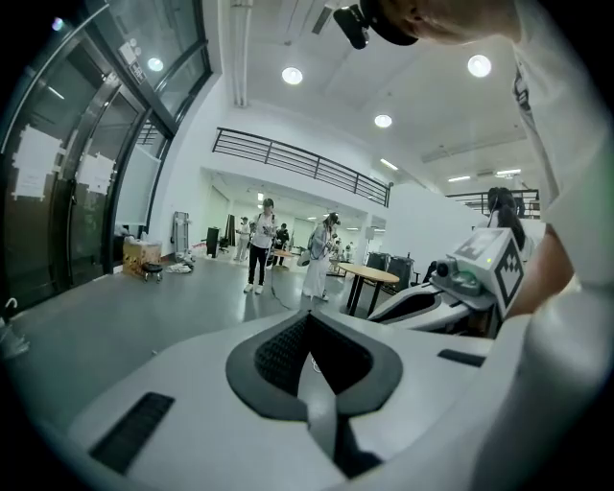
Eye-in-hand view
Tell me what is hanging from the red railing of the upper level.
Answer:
The railing is black, not red.
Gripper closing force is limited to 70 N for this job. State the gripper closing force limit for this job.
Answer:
The gripper closing force is limited to 70 N.
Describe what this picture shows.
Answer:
A fisheye view from a white and black gripper shows a bright, high-ceilinged room with people standing around, a wooden-topped table, glass doors on the left and a second device with a patterned marker on the right.
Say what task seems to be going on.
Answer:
Testing or demonstrating hand-held grippers
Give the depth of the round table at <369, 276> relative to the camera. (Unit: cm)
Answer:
181 cm.
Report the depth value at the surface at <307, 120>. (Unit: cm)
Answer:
405 cm.
